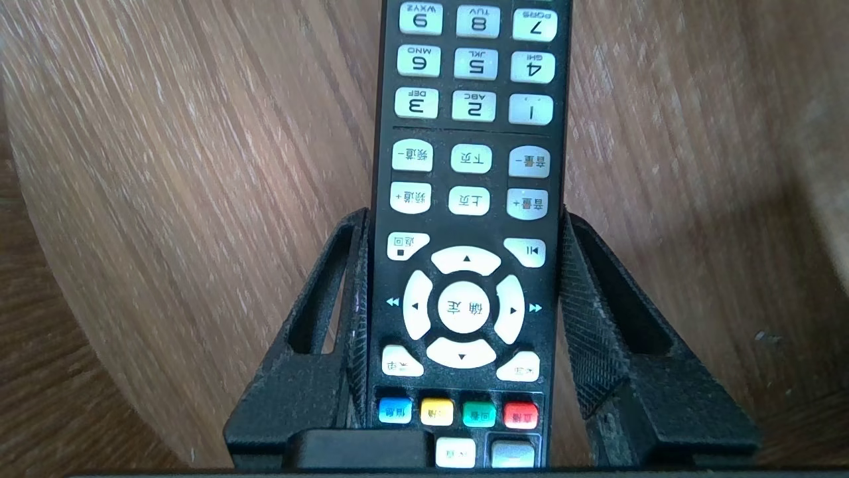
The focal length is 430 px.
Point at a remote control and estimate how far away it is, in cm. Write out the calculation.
Position in the image: (467, 166)
Edge pixels: (371, 227), (558, 236)
Apparent size = √((558 − 371)² + (236 − 227)²) = 187 px
Actual size ≈ 4.8 cm
Depth = focal length × actual size ÷ apparent size = 430 × 4.8 ÷ 187 = 11.0 cm
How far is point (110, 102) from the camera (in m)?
0.139
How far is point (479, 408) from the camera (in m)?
0.105
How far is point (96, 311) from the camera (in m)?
0.150
